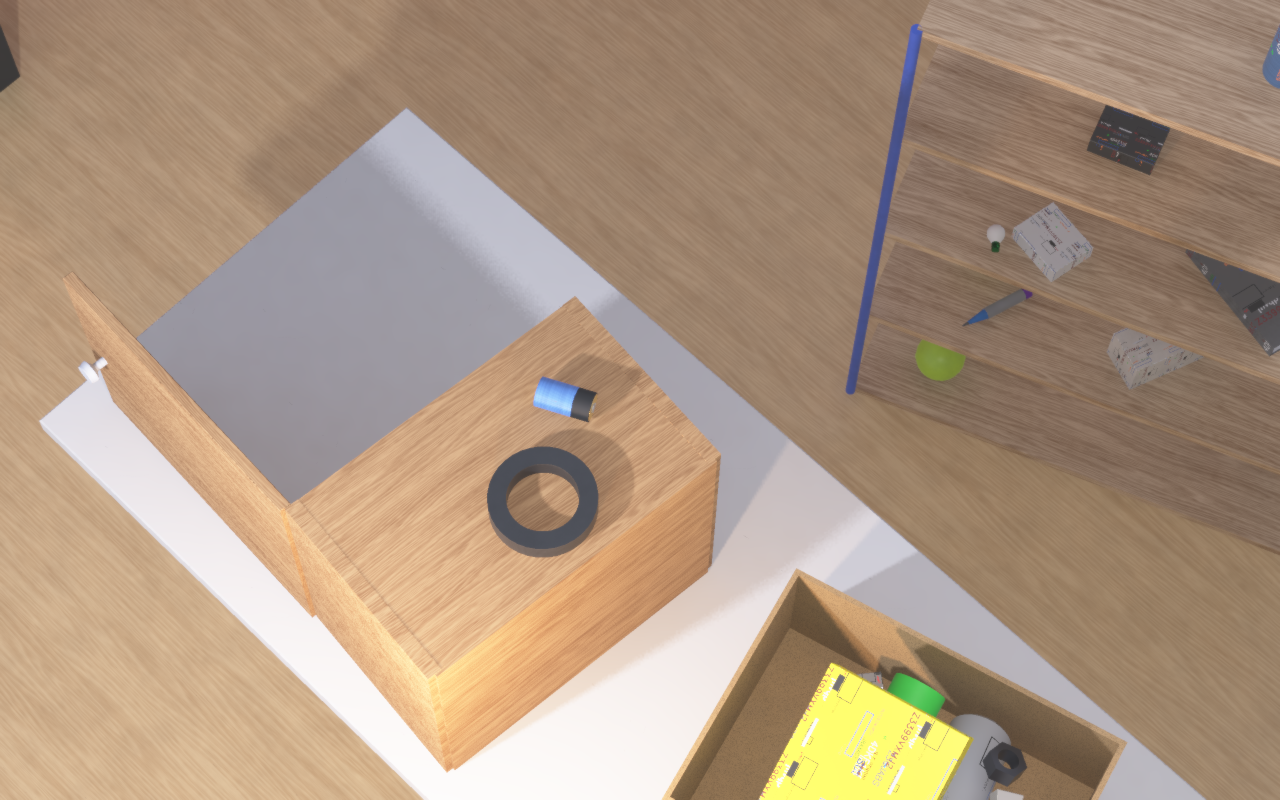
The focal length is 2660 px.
The distance from the camera to point (620,306) minus the distance to the battery at (565,399) comes out to 44 cm.
The scene depth at the nut at (1010,758) is 287 cm.
Between point (509,552) and point (887,502), the more distant from the lens is point (887,502).
Of point (1056,253) and point (486,732), the more distant from the viewpoint is point (1056,253).
Measured point to point, the battery at (565,399) and point (919,702) are 50 cm apart.
